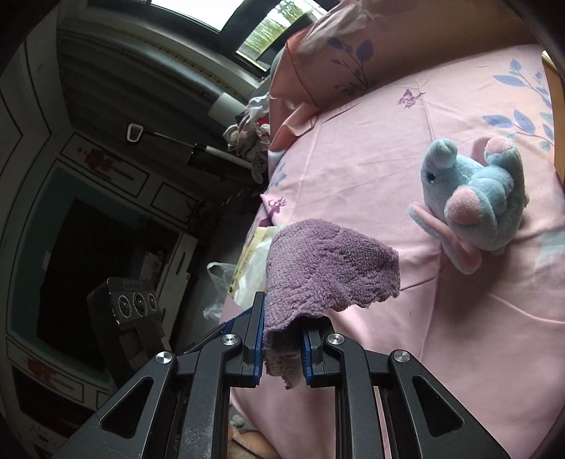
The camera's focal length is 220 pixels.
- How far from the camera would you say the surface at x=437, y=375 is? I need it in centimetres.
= 10.8
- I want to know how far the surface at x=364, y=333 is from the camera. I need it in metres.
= 0.180
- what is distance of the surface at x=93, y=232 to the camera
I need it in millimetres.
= 1622
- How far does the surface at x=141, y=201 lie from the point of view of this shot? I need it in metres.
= 1.906
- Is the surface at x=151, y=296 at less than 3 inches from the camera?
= Nope.
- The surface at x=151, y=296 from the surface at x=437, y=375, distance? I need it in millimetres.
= 250
